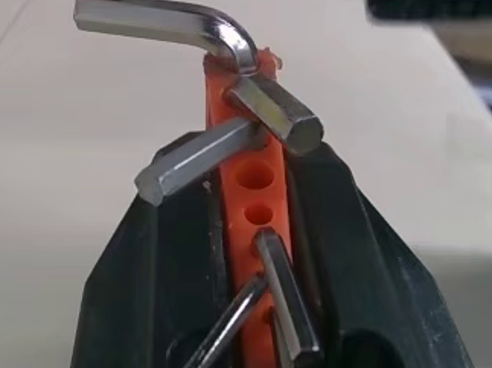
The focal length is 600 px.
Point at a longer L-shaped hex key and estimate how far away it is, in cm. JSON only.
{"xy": [150, 17], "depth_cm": 9.2}
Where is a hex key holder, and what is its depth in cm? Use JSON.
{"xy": [253, 192], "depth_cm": 7.4}
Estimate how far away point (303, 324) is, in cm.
6.1
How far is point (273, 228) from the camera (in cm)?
7.1
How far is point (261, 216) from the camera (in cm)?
7.4
